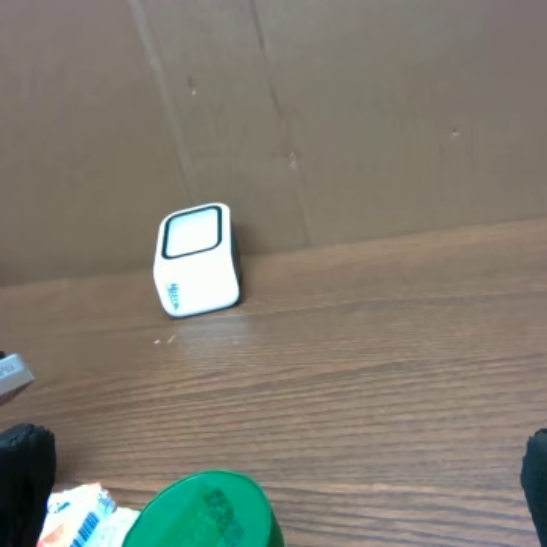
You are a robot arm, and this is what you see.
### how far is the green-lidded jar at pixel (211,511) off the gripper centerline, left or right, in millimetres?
32 millimetres to the left

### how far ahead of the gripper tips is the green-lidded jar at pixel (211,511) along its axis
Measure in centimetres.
7.0 centimetres

